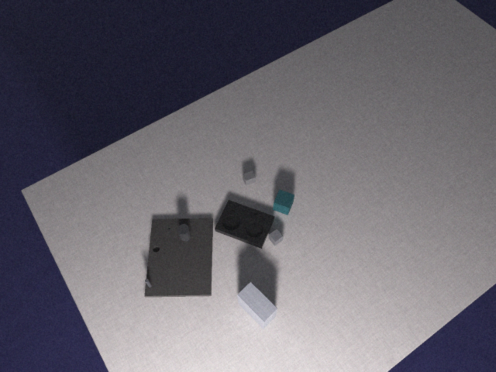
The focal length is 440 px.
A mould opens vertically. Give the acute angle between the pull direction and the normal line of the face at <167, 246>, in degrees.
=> 0°.
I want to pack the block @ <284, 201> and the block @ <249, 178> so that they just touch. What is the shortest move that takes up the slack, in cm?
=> 8.0 cm.
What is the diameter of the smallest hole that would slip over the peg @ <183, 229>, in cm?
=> 3.0 cm.
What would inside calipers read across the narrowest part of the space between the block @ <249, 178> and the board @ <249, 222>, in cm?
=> 6.9 cm.
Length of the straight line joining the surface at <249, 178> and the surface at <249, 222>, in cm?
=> 13.3 cm.
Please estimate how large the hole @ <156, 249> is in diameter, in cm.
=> 1.8 cm.
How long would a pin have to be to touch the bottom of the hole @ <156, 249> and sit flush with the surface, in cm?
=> 0.9 cm.
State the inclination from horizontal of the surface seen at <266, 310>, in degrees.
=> 0°.
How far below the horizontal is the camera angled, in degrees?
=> 61°.
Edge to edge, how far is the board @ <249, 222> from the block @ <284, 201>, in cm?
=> 2.5 cm.
